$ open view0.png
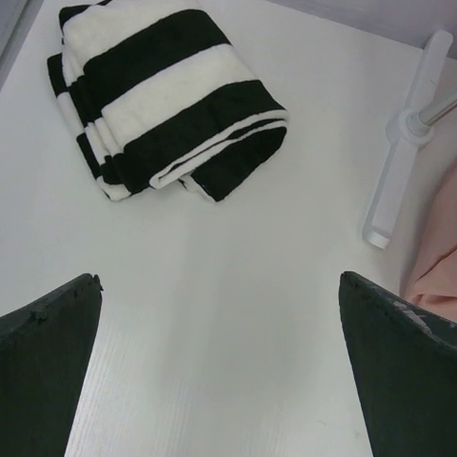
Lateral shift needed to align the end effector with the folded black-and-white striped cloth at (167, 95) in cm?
Approximately 6.0 centimeters to the left.
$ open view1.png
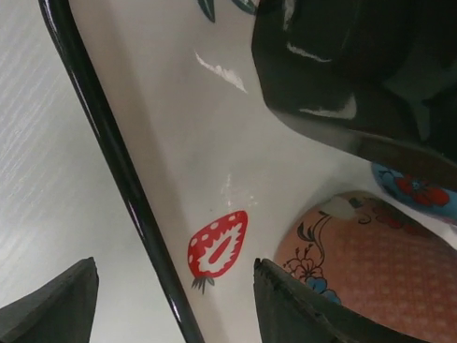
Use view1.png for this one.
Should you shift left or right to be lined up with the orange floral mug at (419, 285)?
right
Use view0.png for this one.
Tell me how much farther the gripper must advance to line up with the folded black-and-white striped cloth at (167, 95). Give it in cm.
Around 33.5 centimeters forward.
